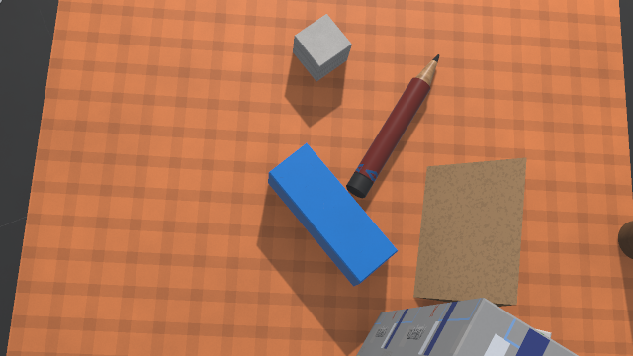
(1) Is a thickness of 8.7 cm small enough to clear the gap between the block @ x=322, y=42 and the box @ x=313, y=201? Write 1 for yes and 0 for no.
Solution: 0
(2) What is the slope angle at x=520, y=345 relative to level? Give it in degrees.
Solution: 0
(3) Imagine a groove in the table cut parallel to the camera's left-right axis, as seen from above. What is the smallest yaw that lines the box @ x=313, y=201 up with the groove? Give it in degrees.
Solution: 50
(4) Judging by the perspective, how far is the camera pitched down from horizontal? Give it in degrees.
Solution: 76
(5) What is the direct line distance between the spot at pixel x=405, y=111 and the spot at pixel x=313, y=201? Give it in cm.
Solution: 9.3
